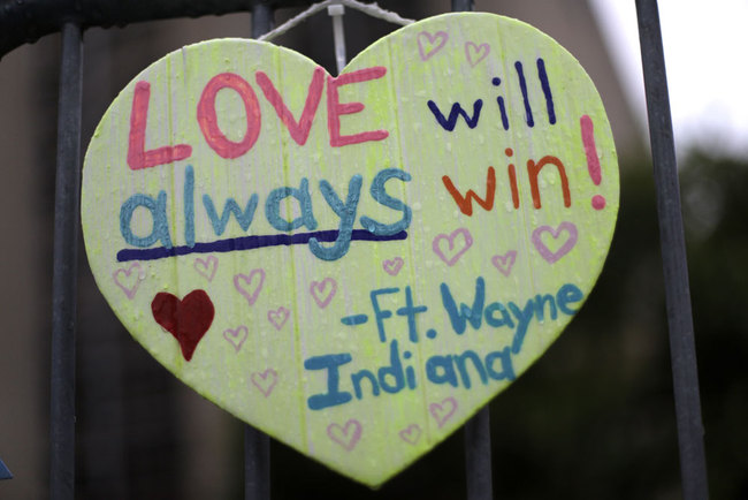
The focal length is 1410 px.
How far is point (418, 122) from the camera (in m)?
0.798
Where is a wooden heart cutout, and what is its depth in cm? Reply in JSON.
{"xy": [353, 229], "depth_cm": 79.3}
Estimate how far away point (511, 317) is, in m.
0.789
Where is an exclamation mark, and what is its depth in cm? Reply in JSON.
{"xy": [592, 158], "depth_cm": 79.3}
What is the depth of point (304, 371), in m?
0.788
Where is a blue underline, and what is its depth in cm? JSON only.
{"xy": [246, 243], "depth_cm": 79.5}
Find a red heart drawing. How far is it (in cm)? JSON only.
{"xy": [184, 317], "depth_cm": 80.1}
